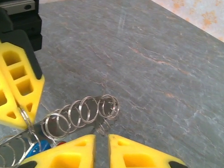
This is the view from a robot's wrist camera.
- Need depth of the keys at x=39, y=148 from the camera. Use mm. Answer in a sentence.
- The keys at x=39, y=148 is at a depth of 126mm.
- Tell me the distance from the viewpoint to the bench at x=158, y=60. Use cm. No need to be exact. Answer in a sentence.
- The bench at x=158, y=60 has a depth from the camera of 48cm.
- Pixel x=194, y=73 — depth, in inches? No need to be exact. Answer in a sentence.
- The camera sees pixel x=194, y=73 at a depth of 18in.
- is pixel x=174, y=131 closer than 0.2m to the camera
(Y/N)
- N.
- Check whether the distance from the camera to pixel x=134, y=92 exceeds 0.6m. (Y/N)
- N.
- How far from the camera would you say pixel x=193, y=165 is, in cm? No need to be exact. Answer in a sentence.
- The range from the camera to pixel x=193, y=165 is 30cm.
